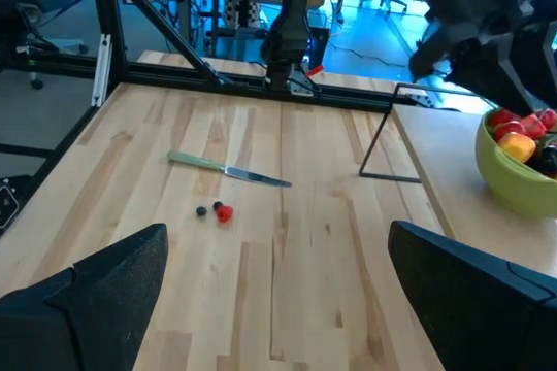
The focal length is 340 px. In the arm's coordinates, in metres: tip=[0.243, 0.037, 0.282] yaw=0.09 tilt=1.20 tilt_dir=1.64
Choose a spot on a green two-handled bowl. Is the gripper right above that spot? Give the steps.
Green two-handled bowl: at (526, 191)
Spot straight below the gripper: below the image
Gap right in the image ≈ 0.244 m
Gap up in the image ≈ 0.155 m
Image right, in the arm's axes = (cos(yaw), sin(yaw)) = (cos(0.09), sin(0.09)) = (0.996, 0.090)
Image up, in the arm's axes = (-sin(yaw), cos(yaw)) = (-0.090, 0.996)
Move = gap right × image right + gap up × image up = 0.244 × (0.996, 0.090) + 0.155 × (-0.090, 0.996) = (0.229, 0.176) m
Goal = tip + move = (0.243, 0.037) + (0.229, 0.176) = (0.472, 0.213) m
Length of the move = √(0.229² + 0.176²) = 0.289 m
Lined up (within 0.02 m)? 0.289 ≥ 0.02, so no
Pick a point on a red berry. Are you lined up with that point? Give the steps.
Red berry: at (223, 212)
Spot straight below the gripper: below the image
Gap right in the image ≈ -0.044 m
Gap up in the image ≈ 0.272 m
Image right, in the arm's axes = (cos(yaw), sin(yaw)) = (cos(0.09), sin(0.09)) = (0.996, 0.090)
Image up, in the arm's axes = (-sin(yaw), cos(yaw)) = (-0.090, 0.996)
Move = gap right × image right + gap up × image up = -0.044 × (0.996, 0.090) + 0.272 × (-0.090, 0.996) = (-0.068, 0.267) m
Goal = tip + move = (0.243, 0.037) + (-0.068, 0.267) = (0.175, 0.304) m
Length of the move = √((-0.068)² + 0.267²) = 0.276 m
Lined up (within 0.02 m)? 0.276 ≥ 0.02, so no
